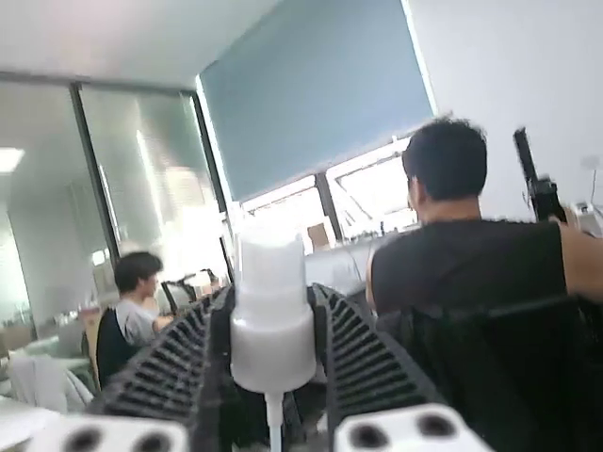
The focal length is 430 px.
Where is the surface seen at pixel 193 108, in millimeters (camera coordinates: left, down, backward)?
(859, -937, -3566)

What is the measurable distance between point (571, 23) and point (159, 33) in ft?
7.823

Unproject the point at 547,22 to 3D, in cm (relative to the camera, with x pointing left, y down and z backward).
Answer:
(-106.3, -84.3, -180.9)

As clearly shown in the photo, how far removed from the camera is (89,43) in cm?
280.1

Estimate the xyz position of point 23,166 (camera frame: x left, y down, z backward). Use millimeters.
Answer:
(1780, -357, -2791)

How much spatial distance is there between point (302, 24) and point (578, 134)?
5.693 ft

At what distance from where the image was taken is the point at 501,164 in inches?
77.99

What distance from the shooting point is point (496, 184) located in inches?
79.30

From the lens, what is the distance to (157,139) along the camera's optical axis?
3358 millimetres

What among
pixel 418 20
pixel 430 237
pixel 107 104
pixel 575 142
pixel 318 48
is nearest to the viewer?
pixel 430 237

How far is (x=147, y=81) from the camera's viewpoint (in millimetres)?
3350

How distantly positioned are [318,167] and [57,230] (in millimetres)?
1766

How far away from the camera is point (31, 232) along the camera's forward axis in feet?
8.984

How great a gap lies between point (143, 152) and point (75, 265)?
975 millimetres

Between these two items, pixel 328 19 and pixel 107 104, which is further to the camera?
pixel 107 104

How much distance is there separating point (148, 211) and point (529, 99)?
8.353 ft

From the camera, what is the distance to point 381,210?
2.541 metres

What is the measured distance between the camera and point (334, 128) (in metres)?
2.631

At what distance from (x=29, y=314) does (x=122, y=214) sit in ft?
2.859

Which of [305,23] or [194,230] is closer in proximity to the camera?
[305,23]

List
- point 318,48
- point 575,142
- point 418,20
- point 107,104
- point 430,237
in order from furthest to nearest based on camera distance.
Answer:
point 107,104 > point 318,48 > point 418,20 > point 575,142 > point 430,237

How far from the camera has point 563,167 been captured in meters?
1.811
